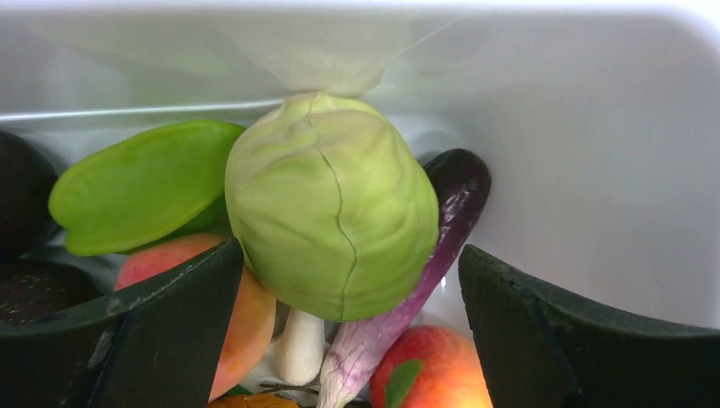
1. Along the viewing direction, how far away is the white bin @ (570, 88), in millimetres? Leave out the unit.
121
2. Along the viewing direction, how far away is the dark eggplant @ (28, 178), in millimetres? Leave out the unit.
160
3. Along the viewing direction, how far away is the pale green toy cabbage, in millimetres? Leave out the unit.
118
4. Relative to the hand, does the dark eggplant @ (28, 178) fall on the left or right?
left
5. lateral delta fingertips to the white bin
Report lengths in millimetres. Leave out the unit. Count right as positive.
+74
